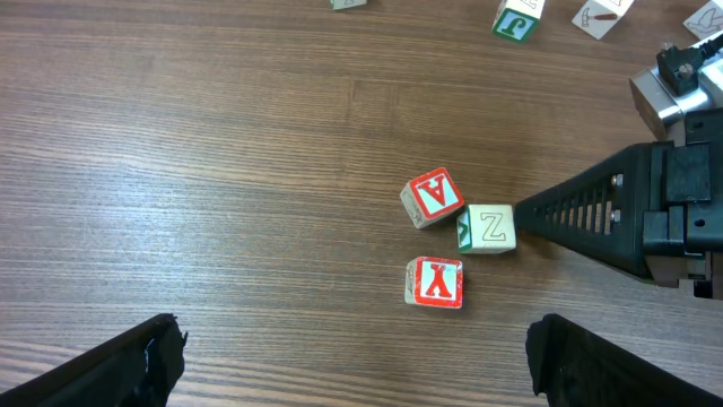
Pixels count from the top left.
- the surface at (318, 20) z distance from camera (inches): 12.3
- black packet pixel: not found
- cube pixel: (433, 198)
